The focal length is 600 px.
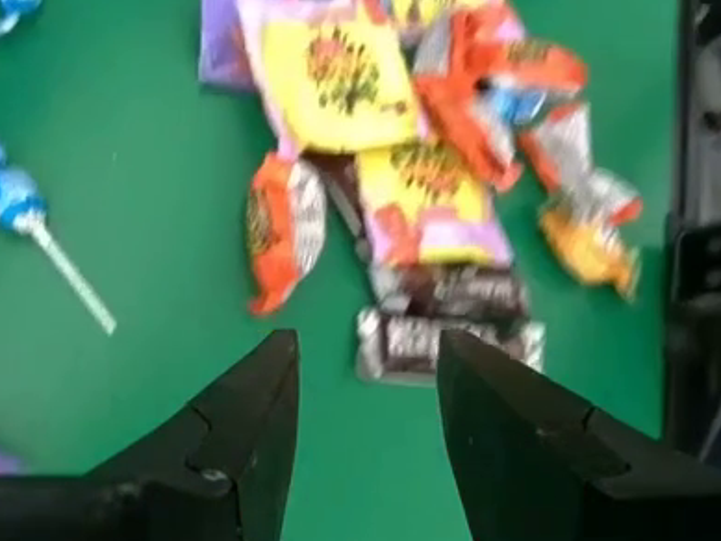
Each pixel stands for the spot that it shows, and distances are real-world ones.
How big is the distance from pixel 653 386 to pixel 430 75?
19.8 cm

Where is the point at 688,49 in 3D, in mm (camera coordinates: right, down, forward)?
(212, -145, 411)

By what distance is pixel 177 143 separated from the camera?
0.262 meters

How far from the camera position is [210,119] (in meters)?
0.271

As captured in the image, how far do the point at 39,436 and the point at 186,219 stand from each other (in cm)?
10.4

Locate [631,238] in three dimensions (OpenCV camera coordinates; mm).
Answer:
(148, -18, 350)

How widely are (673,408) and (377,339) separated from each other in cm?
17.0

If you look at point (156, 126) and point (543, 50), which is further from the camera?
point (543, 50)

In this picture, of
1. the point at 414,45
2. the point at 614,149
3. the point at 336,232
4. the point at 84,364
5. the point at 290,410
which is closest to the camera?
the point at 290,410

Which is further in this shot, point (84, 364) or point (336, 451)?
point (336, 451)

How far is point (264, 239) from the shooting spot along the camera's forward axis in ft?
0.823

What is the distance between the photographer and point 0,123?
23.5cm

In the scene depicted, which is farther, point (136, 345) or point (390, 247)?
point (390, 247)

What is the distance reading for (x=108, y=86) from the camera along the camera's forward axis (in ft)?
0.841

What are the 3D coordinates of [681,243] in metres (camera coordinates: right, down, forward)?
(0.172, -0.015, 0.344)

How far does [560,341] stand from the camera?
12.41 inches

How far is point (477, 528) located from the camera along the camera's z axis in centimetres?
8.9

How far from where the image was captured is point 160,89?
26.5cm

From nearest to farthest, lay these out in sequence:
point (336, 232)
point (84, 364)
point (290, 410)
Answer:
point (290, 410) → point (84, 364) → point (336, 232)

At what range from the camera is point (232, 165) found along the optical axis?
10.63 inches

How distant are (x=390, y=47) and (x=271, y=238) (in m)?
0.110

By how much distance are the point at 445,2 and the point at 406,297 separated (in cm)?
17.1

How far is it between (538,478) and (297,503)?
0.642ft
